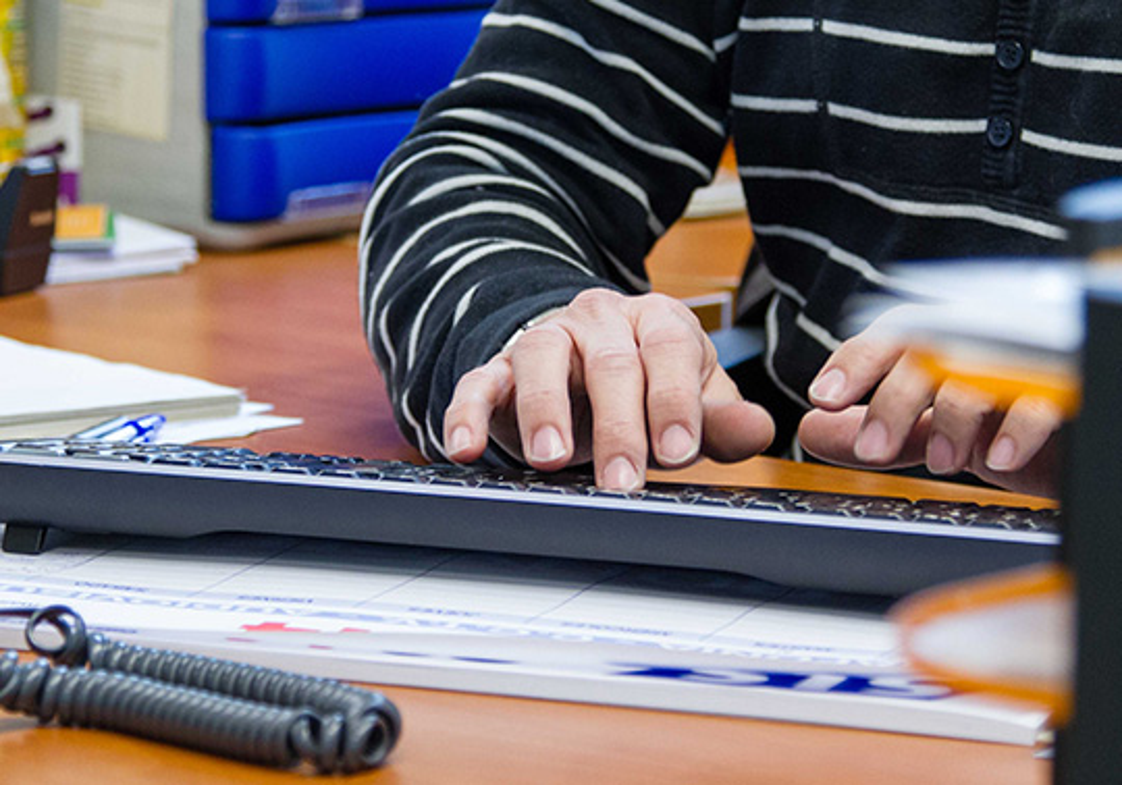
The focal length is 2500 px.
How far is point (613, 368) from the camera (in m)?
1.004
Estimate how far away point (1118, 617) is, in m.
0.617
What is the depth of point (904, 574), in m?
0.850
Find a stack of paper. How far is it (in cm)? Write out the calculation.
Pixel: (125, 254)
Endpoints: (48, 268), (194, 241)
Span in pixels = √((194 - 48)² + (268 - 241)²) = 148 px
True span ≈ 10.0 cm
Distance = focal length · true span / span in pixels = 2500 · 10.0 / 148 = 168.9 cm
